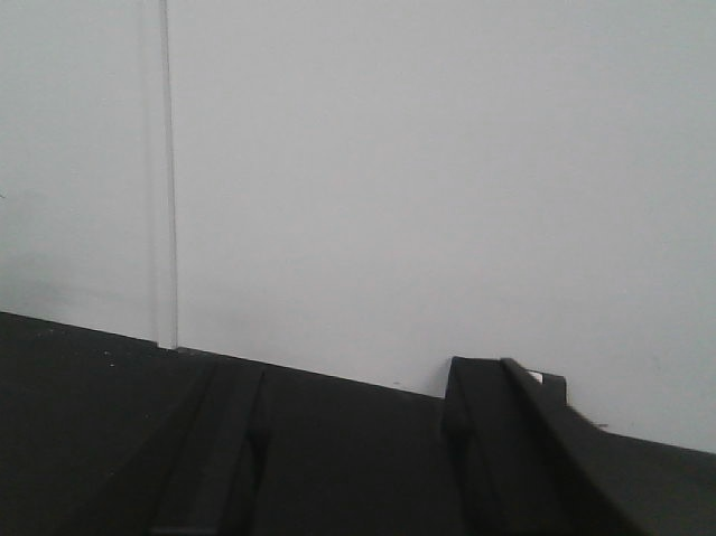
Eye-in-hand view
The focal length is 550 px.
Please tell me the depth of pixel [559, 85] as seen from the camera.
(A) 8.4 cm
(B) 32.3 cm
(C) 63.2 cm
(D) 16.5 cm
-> (C) 63.2 cm
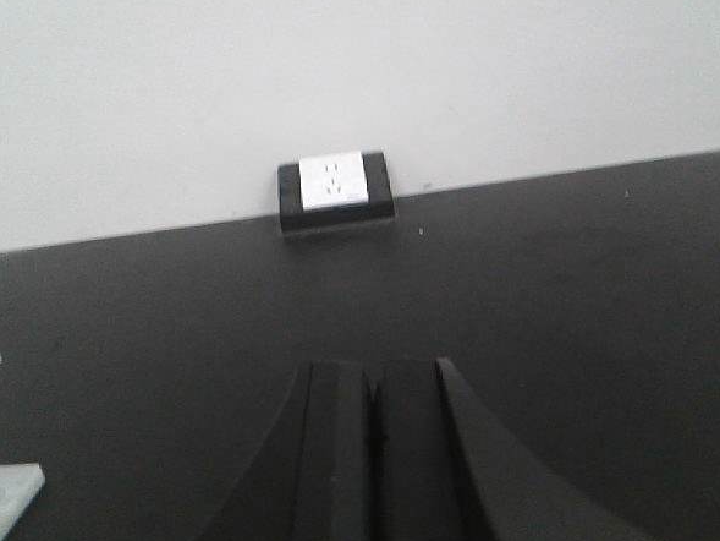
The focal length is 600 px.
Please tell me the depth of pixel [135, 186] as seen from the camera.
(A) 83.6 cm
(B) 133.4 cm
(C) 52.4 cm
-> (A) 83.6 cm
